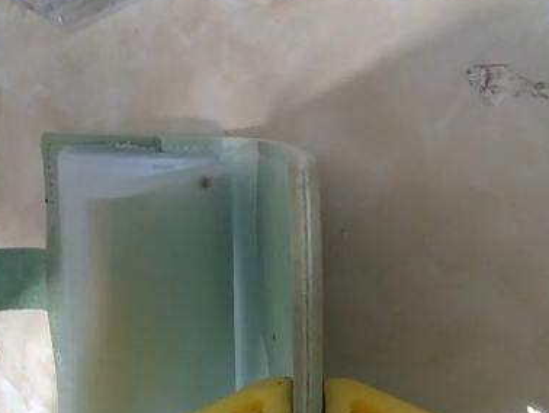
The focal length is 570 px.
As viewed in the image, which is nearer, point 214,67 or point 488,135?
point 488,135

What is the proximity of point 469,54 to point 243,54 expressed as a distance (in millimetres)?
56

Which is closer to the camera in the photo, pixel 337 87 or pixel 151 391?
pixel 337 87

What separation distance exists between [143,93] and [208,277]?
5.5 cm

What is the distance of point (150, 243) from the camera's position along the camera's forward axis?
0.152 metres

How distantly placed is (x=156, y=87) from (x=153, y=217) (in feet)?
0.116

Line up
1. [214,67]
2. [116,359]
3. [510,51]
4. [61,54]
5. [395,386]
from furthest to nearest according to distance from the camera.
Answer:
[61,54], [116,359], [214,67], [395,386], [510,51]

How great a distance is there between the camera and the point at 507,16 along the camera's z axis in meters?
0.093

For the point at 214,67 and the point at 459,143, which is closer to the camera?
the point at 459,143

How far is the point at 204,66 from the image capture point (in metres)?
0.143

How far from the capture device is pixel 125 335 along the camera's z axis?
0.527ft

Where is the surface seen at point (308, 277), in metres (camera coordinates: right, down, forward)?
(0.005, 0.011, 0.091)

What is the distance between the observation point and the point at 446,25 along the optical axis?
101 millimetres

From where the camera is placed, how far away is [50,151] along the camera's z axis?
0.636 feet

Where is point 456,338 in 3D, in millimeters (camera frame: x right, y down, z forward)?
(34, 25, 106)

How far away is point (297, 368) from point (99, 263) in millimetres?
94

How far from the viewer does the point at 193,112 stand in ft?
0.485

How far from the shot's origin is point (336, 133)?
0.391 ft

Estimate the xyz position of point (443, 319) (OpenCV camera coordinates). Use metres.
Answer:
(0.032, 0.021, 0.108)

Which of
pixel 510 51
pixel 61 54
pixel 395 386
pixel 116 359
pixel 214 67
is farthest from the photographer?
pixel 61 54

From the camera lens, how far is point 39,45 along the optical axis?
19.5 centimetres

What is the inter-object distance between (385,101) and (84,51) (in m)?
0.107
